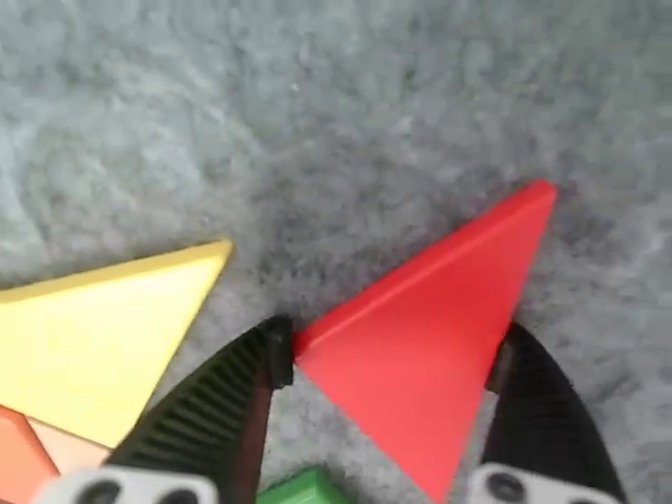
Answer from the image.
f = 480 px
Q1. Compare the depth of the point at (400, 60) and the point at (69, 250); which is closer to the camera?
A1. point at (400, 60)

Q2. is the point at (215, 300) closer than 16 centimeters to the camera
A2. Yes.

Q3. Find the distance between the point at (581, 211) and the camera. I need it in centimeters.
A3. 10.3

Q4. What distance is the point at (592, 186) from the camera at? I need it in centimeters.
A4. 10.0

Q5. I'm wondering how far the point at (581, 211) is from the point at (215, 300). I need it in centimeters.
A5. 8.6

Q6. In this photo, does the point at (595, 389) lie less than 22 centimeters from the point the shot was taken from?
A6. Yes.

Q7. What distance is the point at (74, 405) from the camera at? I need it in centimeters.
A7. 12.3

